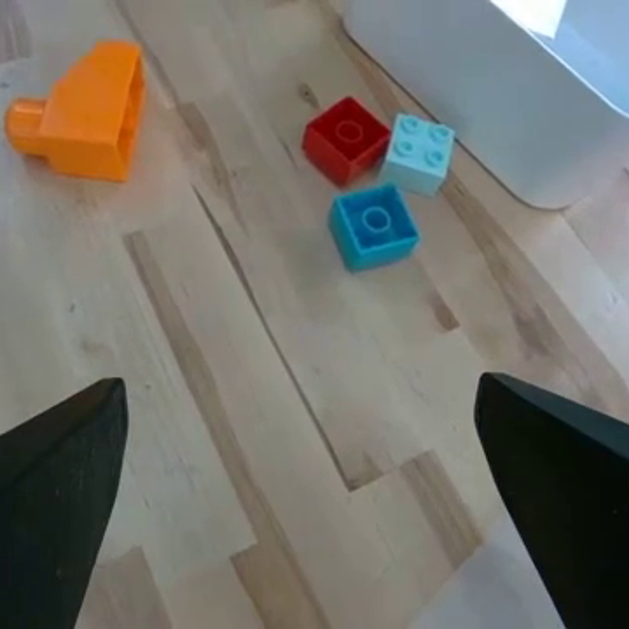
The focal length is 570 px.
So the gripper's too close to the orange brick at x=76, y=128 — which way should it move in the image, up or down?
down
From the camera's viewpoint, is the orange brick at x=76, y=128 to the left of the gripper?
yes
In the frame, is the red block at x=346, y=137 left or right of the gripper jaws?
right
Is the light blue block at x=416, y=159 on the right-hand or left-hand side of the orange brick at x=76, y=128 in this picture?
right
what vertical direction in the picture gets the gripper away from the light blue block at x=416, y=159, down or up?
down
